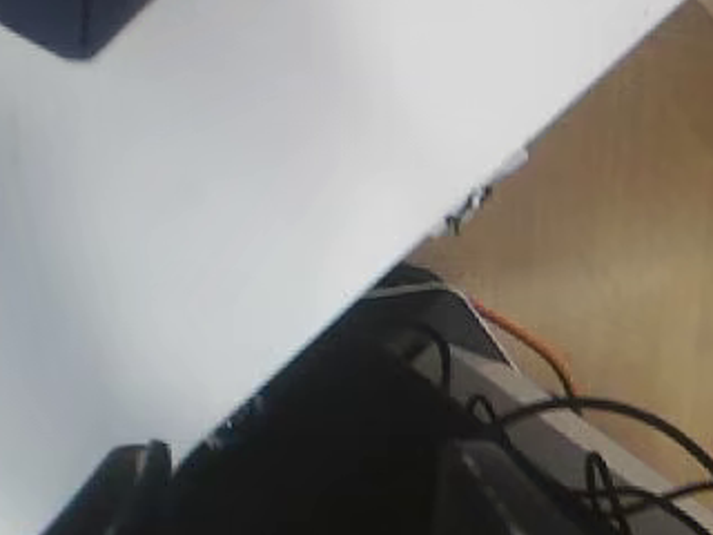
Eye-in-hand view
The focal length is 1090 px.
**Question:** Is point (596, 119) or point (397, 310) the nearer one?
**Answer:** point (397, 310)

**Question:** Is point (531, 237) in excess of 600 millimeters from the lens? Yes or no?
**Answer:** yes

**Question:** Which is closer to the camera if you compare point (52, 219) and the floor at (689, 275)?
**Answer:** point (52, 219)

